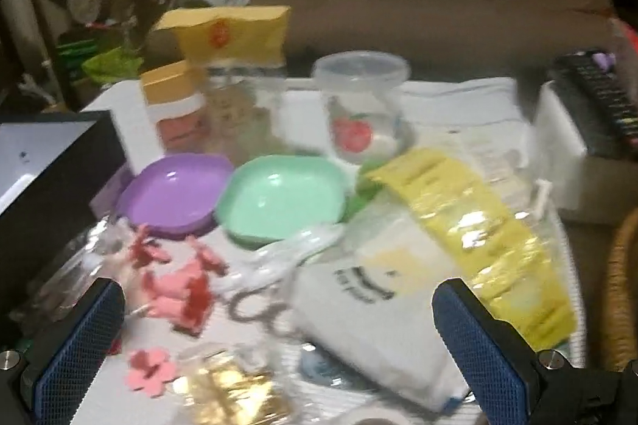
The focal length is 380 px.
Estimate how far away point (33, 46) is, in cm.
143.7
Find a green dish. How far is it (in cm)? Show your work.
Pixel: (274, 196)
Edge pixels: (215, 214), (345, 177)
Span in the image = √((345 − 215)² + (214 − 177)²) = 135 px
Real span ≈ 14.1 cm
Distance from the camera = focal length × real span / span in the image = 380 × 14.1 / 135 = 39.7 cm
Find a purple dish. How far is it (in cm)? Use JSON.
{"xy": [176, 191], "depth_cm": 43.9}
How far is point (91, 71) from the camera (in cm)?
144.4
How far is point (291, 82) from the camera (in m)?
0.628
